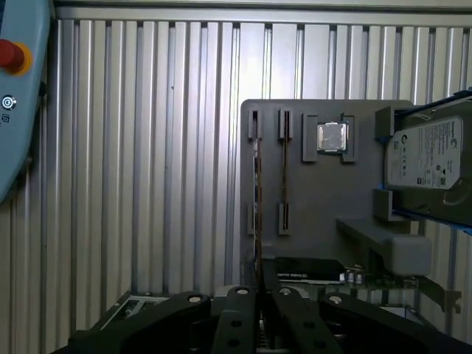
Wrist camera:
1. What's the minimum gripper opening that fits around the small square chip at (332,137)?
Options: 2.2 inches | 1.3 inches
1.3 inches
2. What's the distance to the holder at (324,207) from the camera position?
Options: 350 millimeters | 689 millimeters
350 millimeters
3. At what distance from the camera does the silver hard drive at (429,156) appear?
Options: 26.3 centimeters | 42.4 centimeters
26.3 centimeters
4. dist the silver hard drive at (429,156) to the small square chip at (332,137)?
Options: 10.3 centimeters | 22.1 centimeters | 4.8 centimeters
10.3 centimeters
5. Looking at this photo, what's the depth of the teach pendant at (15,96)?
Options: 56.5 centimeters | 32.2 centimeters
32.2 centimeters
